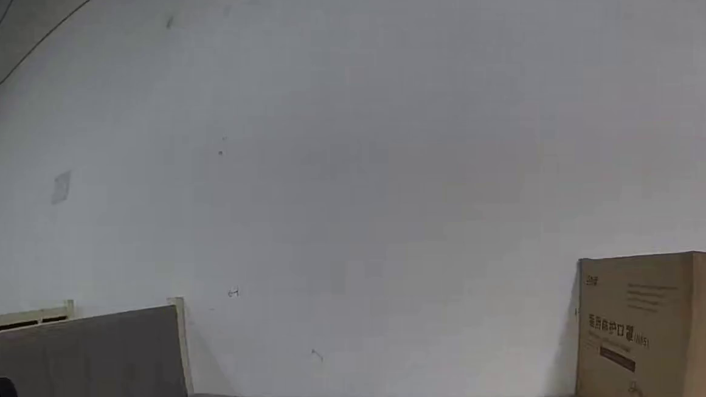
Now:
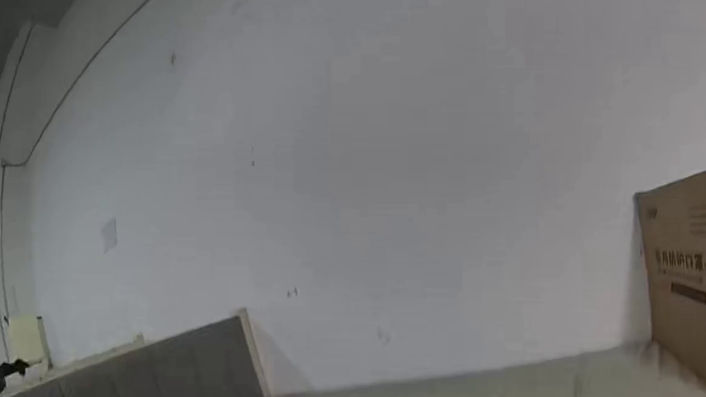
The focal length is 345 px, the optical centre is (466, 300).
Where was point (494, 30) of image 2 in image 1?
[484, 79]
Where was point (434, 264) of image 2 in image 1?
[379, 293]
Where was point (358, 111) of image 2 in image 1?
[336, 126]
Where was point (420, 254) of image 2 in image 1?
[367, 280]
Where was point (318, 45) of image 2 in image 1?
[314, 50]
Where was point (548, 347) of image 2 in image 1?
[476, 389]
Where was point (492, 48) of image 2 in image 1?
[478, 96]
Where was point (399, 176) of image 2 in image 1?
[361, 200]
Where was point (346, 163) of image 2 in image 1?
[313, 176]
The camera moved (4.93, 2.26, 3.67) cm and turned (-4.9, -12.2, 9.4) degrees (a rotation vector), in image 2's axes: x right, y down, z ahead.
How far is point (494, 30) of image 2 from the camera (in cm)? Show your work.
In image 1: (484, 79)
Lens distortion: too large to triangulate
Estimated depth ≈ 96.0 cm
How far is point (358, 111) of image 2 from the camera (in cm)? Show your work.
In image 1: (336, 126)
Lens distortion: too large to triangulate
Estimated depth ≈ 106.4 cm
